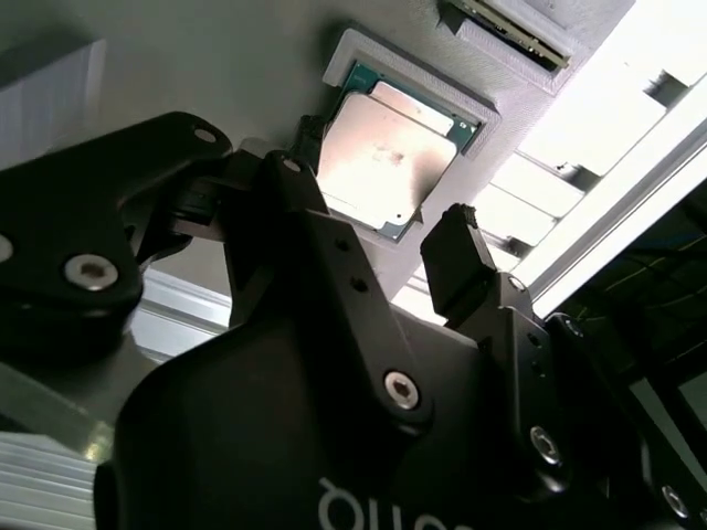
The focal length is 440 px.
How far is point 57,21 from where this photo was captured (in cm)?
13.8

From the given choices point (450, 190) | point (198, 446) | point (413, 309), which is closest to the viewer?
point (198, 446)

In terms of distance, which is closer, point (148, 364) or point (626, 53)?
point (148, 364)

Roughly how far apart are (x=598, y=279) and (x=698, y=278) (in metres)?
0.30

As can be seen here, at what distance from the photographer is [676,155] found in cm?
16.8

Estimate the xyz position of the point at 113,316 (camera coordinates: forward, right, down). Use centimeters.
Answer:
(6.2, -3.4, 0.8)

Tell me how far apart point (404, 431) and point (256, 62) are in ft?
0.42

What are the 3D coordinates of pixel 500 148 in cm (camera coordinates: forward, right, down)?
(16.0, 5.5, -4.2)

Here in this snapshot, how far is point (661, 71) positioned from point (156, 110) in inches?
6.99

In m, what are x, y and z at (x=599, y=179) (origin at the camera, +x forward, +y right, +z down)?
(0.177, 0.101, -0.034)

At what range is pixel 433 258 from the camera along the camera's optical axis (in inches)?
5.95

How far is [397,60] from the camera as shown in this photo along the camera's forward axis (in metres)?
0.13

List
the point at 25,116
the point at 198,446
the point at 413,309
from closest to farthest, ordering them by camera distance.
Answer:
the point at 198,446, the point at 25,116, the point at 413,309

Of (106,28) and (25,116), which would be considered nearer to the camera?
(25,116)

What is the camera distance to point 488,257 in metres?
0.14

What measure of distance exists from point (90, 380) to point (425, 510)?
0.05 m

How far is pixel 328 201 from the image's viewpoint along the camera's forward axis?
0.16 meters

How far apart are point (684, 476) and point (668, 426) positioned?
1.68 meters

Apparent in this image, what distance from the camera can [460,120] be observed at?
14.3 cm

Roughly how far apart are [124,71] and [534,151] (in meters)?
0.15

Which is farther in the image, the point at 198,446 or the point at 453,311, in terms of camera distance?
the point at 453,311

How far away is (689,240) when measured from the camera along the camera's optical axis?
1.14m

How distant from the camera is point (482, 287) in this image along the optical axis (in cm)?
12.9
